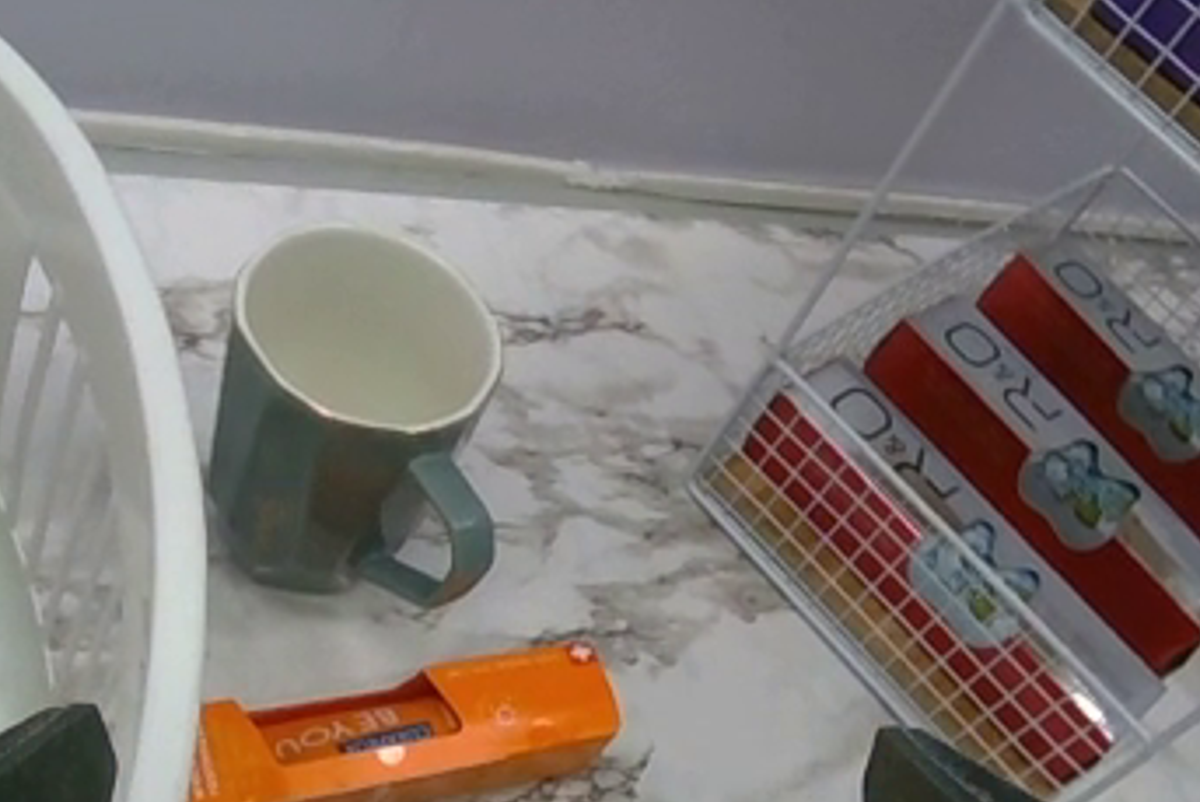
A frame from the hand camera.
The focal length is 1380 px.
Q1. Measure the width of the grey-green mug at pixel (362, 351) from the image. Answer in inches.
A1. 3.1 inches

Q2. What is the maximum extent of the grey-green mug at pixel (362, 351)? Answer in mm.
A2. 116 millimetres

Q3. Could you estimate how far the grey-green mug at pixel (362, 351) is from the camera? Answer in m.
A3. 0.434 metres

